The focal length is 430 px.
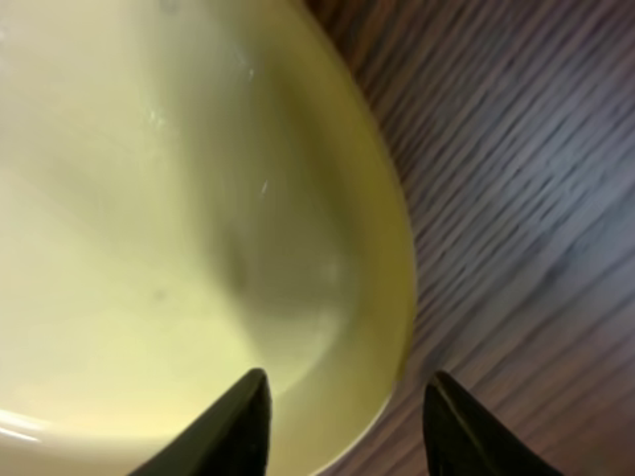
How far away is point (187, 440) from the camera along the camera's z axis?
0.06 m

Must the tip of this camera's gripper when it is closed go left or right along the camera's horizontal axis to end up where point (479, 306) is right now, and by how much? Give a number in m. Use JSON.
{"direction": "right", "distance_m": 0.038}

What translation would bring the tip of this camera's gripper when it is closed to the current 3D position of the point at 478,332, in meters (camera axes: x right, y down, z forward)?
(0.039, -0.008, 0.024)

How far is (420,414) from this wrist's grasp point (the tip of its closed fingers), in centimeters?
5.6

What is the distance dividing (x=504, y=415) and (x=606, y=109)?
0.328ft

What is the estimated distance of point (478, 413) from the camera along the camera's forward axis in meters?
0.07

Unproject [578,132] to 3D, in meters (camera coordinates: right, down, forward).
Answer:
(0.056, -0.022, 0.087)

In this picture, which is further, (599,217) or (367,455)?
(367,455)

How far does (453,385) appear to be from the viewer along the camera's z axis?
0.08 m

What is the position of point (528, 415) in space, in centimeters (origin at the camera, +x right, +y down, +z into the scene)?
(6.9, 5.8, 13.6)

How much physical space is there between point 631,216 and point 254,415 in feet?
0.31

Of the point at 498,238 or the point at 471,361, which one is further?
the point at 471,361

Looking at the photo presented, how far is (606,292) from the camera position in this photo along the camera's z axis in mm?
108

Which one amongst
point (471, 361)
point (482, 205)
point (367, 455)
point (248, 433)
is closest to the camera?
point (248, 433)

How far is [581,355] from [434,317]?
47 mm

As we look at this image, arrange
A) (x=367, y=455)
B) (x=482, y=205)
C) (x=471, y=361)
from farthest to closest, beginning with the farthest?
1. (x=367, y=455)
2. (x=471, y=361)
3. (x=482, y=205)

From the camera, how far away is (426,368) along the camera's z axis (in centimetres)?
12.8

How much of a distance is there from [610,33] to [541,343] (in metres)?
0.08

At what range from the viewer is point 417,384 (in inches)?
5.16

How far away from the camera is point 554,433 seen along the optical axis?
0.14 meters

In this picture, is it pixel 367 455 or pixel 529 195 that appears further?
pixel 367 455

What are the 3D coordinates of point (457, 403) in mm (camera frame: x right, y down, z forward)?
(24, 29, 73)

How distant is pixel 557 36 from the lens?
0.257 feet

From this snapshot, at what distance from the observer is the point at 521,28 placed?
0.257 ft

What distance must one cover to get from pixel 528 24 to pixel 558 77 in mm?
12

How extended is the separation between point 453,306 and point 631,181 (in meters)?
0.05

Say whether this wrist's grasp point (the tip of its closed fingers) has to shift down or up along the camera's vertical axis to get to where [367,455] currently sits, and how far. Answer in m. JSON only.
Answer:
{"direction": "down", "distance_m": 0.043}
